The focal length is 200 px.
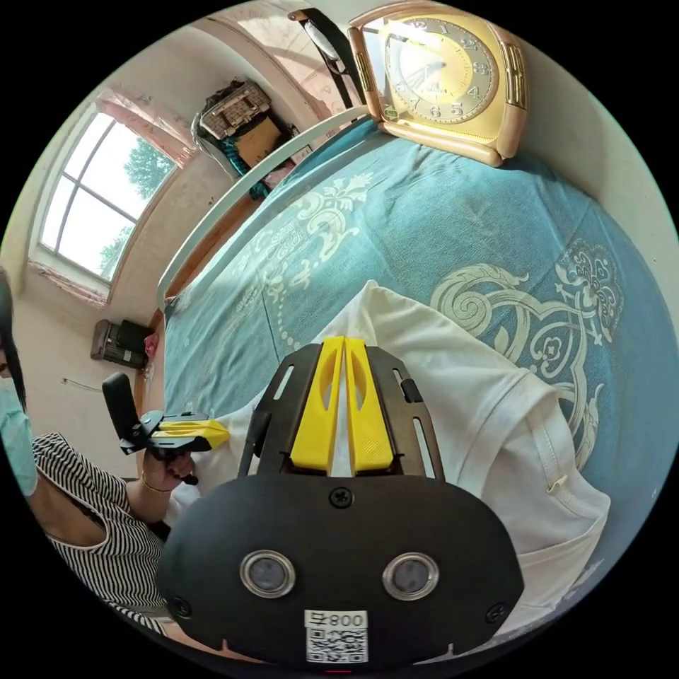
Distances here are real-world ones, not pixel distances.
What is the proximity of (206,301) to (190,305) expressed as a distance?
11.0 cm

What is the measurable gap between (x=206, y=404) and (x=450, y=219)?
48.2 cm

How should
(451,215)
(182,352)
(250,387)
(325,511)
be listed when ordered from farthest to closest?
1. (182,352)
2. (250,387)
3. (451,215)
4. (325,511)

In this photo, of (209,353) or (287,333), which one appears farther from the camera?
(209,353)

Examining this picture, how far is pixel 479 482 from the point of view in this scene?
0.11 meters

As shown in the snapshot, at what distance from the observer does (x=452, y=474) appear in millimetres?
129

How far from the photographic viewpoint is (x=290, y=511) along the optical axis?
39 mm

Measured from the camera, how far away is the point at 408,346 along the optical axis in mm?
175

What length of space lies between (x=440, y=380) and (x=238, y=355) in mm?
290

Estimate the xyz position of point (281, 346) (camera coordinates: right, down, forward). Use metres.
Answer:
(-0.082, 0.004, 0.260)

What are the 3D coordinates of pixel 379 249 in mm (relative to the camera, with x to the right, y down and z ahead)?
(49, -119, 231)

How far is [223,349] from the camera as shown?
1.049 feet

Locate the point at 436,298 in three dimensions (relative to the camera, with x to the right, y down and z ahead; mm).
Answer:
(98, -46, 185)

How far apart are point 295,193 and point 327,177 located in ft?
0.28

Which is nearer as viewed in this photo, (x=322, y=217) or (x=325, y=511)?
(x=325, y=511)

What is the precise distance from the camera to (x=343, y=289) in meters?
0.24

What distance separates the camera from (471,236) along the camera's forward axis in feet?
0.59

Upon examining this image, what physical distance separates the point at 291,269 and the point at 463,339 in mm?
265

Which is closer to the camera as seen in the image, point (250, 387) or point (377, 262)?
point (377, 262)

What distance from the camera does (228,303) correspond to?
357 millimetres

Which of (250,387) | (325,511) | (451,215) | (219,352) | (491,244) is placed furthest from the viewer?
(219,352)

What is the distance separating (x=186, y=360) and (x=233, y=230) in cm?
229.1

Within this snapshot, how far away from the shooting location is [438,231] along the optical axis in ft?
0.66
